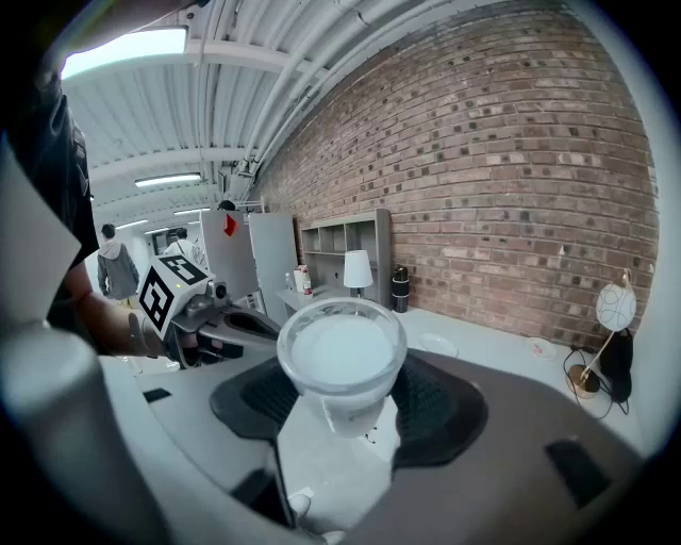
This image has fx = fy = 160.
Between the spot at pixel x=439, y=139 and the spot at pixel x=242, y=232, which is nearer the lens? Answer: Between the spot at pixel x=439, y=139 and the spot at pixel x=242, y=232, the nearer to the camera turns out to be the spot at pixel x=439, y=139.
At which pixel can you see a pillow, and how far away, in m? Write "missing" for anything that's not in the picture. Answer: missing
